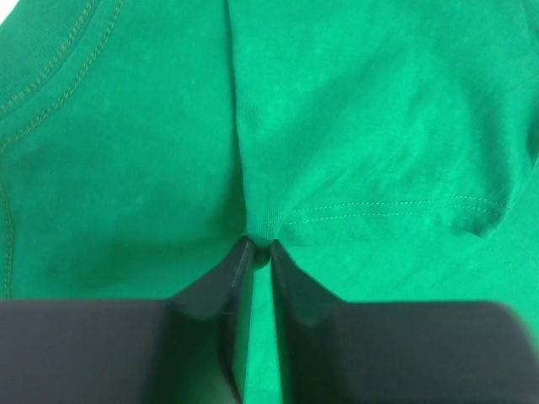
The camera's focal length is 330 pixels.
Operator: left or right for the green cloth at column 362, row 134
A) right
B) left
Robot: A
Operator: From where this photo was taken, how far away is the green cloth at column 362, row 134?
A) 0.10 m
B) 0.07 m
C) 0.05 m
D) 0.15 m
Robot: D
